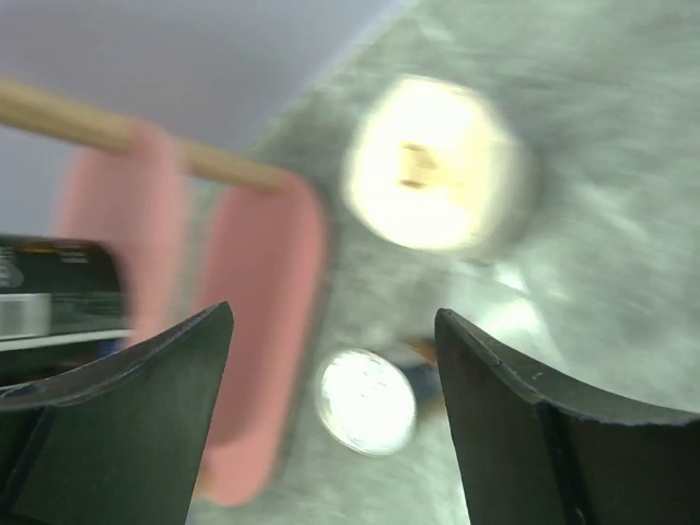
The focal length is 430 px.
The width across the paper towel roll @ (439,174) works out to 10.5cm.
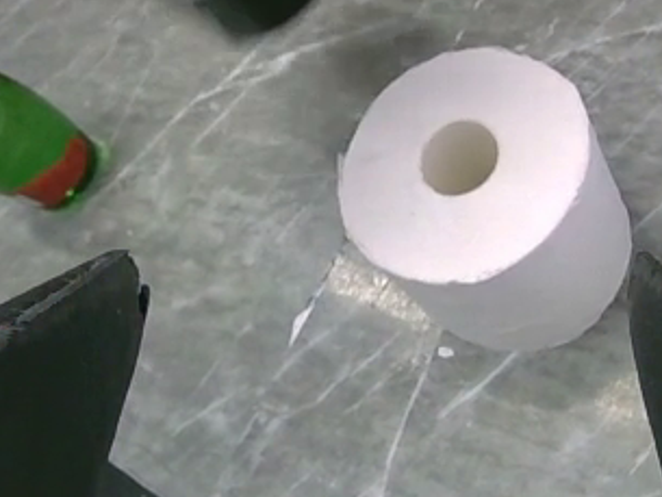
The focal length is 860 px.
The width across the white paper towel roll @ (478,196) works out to 14.1cm.
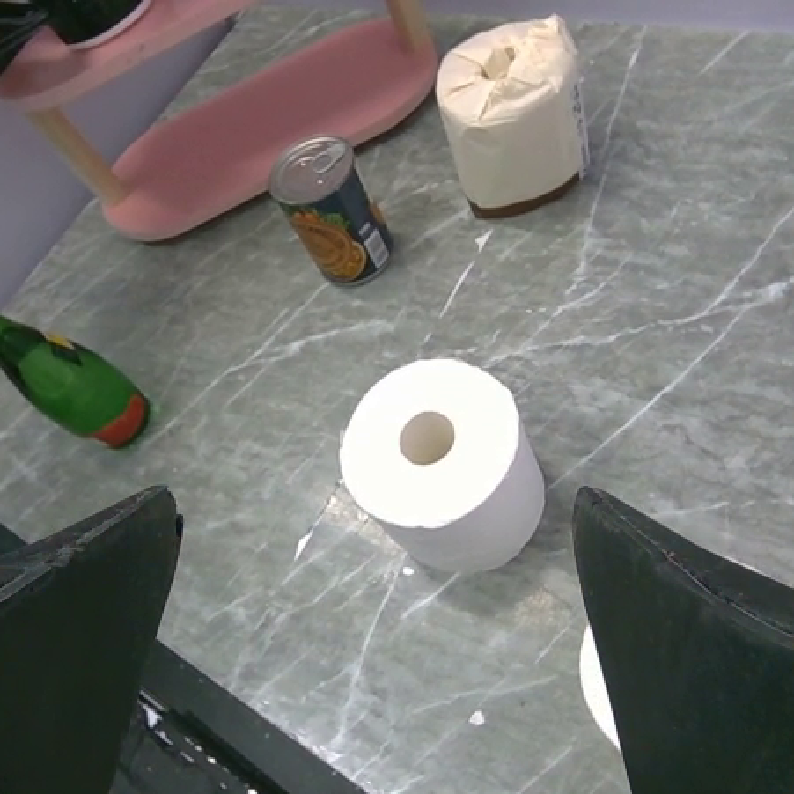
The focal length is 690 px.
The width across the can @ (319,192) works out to 6.5cm.
